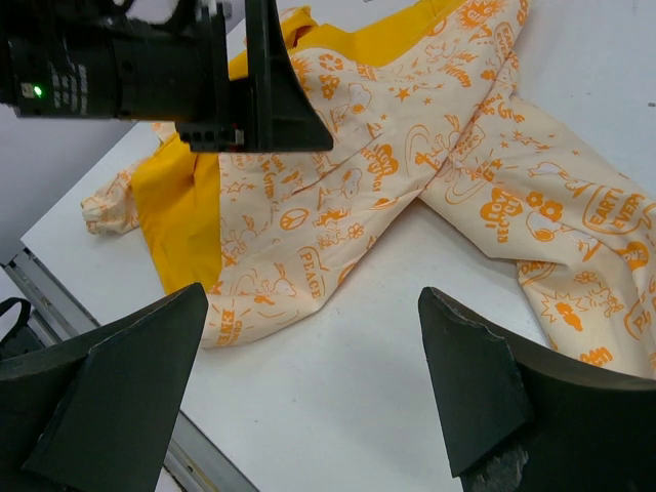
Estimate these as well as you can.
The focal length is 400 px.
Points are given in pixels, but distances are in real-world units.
Distance, pixel column 509, row 47 to pixel column 305, row 365?
Answer:
15.1 in
what is distance of pixel column 59, row 91 to the camera
Answer:
8.2 in
What's the depth to pixel column 531, row 49?
Answer:
18.4 in
Guess how far pixel column 306, row 262 is from the lens.
Answer:
14.9 in
how far is pixel column 271, row 364 from pixel column 59, row 91 in real life
Answer:
10.2 in
Using depth, how far is pixel column 531, row 49 from pixel column 306, row 262?
Answer:
14.6 in
What's the z-distance of pixel column 305, row 365 from the camera?
Answer:
13.9 in
